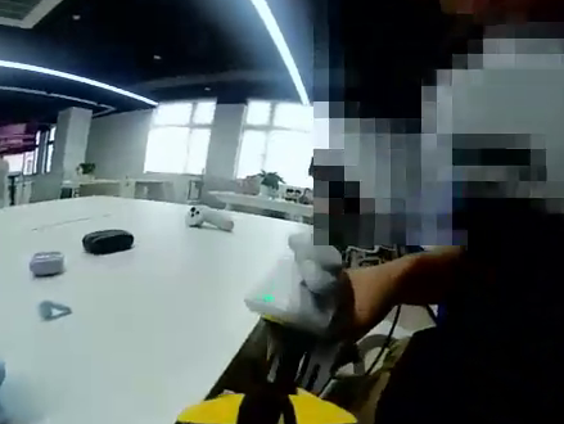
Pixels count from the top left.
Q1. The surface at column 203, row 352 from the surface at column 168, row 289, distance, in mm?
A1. Looks like 124 mm.

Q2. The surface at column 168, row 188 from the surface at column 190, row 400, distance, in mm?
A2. Looks like 5222 mm.

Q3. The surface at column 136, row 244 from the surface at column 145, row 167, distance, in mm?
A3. Looks like 5454 mm.

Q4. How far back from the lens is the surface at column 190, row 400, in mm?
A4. About 126 mm from the camera.

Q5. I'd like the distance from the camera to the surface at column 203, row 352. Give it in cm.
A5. Depth: 17.8 cm.

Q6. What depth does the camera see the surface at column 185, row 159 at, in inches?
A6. 201.4 in, roughly.

